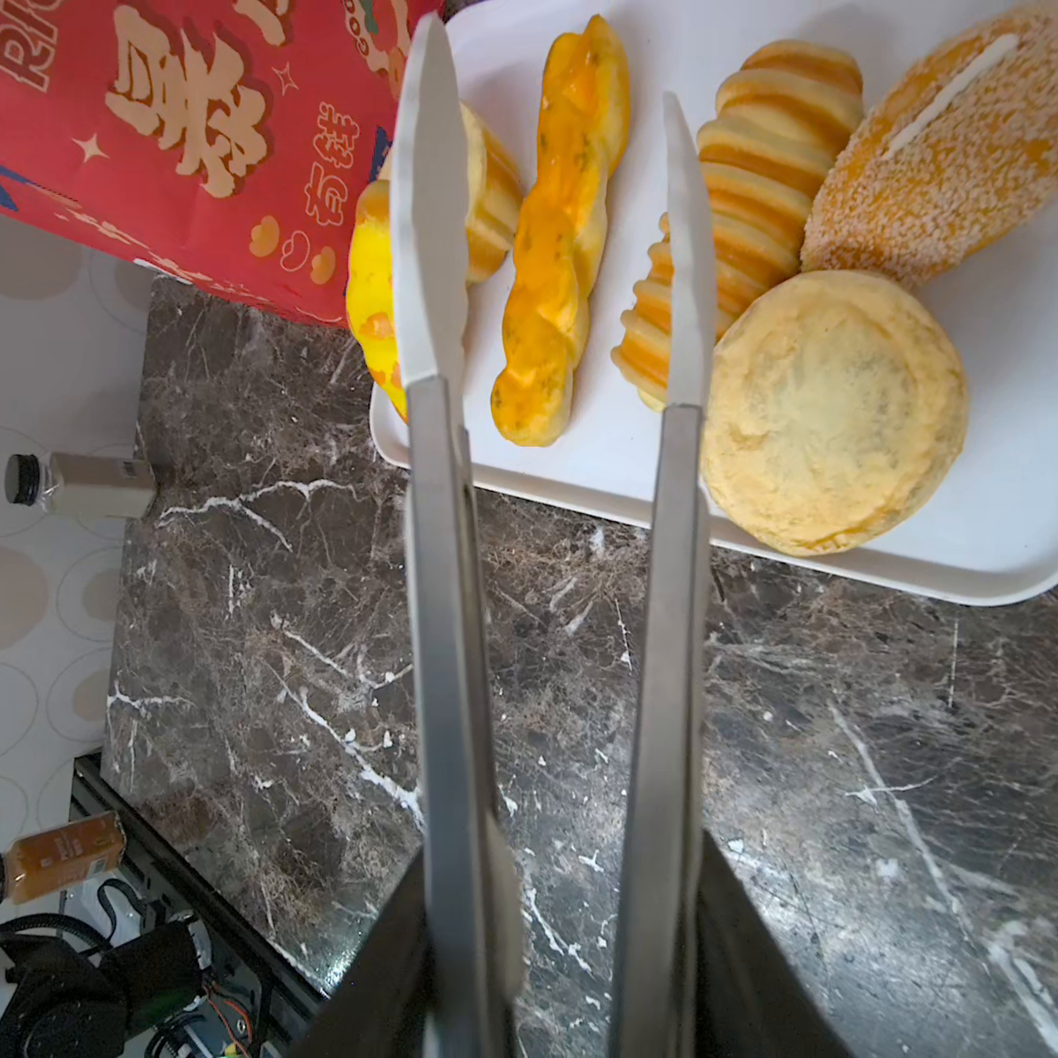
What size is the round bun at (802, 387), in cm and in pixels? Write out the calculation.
Real size ≈ 8.7 cm
Endpoints: (737, 322), (921, 506)
Size in the image = sqrt((921 - 737)^2 + (506 - 322)^2) = 260 px
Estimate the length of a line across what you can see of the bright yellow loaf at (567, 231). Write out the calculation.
Real size ≈ 4.8 cm
Endpoints: (518, 223), (605, 238)
Size in the image = sqrt((605 - 518)^2 + (238 - 223)^2) = 88 px
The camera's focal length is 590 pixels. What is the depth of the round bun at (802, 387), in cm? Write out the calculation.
Distance = focal length * real size / size in the image = 590 * 8.7 / 260 = 19.7 cm
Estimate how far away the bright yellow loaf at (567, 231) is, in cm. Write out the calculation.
Distance = focal length * real size / size in the image = 590 * 4.8 / 88 = 32.2 cm
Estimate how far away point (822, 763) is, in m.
0.25
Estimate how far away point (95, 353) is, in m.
0.64
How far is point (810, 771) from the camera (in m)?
0.25
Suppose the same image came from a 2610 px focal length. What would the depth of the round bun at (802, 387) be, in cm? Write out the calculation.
Distance = focal length * real size / size in the image = 2610 * 8.7 / 260 = 87.3 cm
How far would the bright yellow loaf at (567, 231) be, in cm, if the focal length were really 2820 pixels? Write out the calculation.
Distance = focal length * real size / size in the image = 2820 * 4.8 / 88 = 153.8 cm
